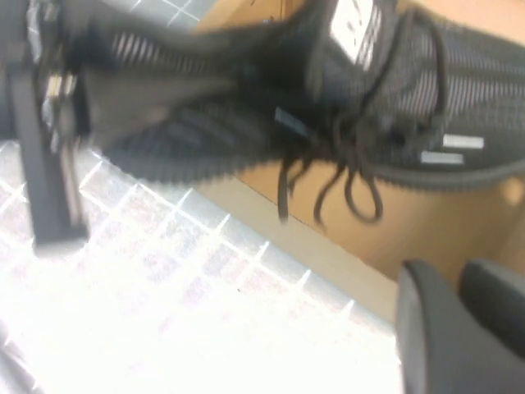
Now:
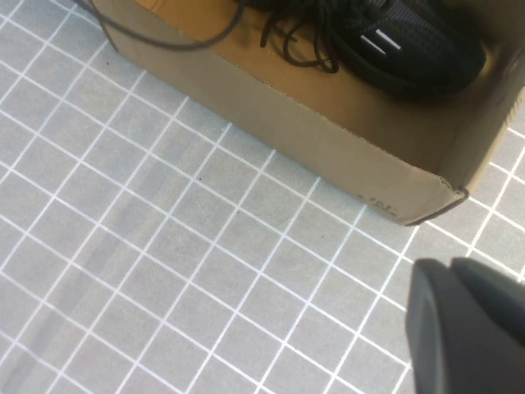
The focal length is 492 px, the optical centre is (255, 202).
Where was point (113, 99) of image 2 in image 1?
[160, 213]
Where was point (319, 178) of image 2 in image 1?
[352, 301]
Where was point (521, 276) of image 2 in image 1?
out of view
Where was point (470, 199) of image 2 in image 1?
hidden
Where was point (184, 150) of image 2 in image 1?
[223, 265]
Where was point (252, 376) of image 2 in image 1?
out of view
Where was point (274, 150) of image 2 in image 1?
[309, 270]
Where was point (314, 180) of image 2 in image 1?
[347, 302]
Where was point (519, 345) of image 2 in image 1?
on the gripper
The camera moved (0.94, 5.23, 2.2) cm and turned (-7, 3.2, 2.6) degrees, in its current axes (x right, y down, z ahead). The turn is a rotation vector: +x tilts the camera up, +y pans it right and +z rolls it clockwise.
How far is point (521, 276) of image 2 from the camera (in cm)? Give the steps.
Match in image 1: out of view, so can't triangulate
Depth by eye ≈ 43.0 cm
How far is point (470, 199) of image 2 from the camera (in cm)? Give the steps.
Match in image 1: hidden, so can't triangulate
Depth by eye ≈ 44.5 cm
